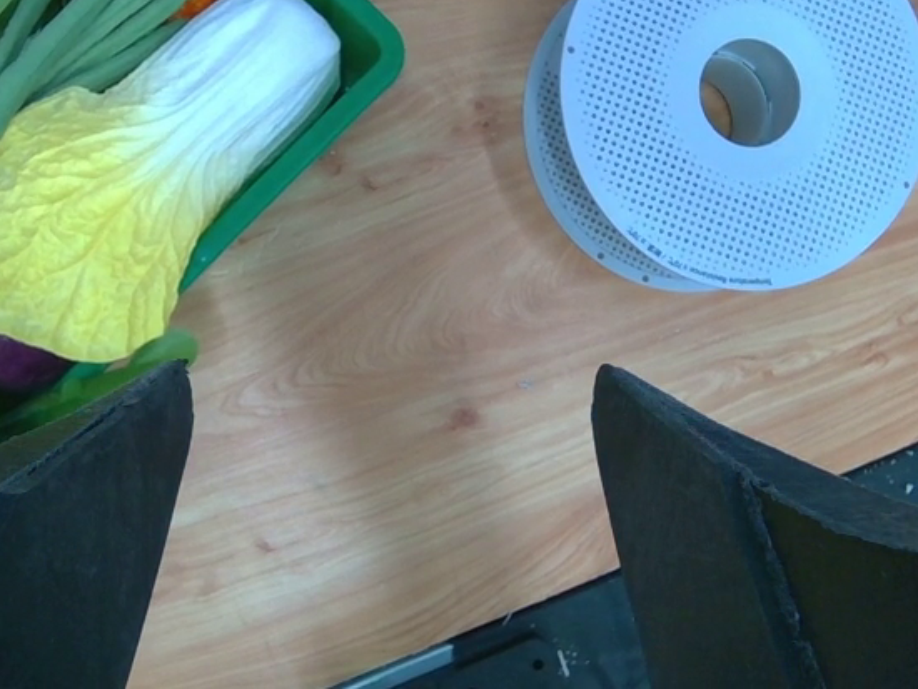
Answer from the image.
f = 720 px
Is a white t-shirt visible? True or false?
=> false
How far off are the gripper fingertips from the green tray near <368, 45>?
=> The fingertips are 244 mm from the green tray near <368, 45>.
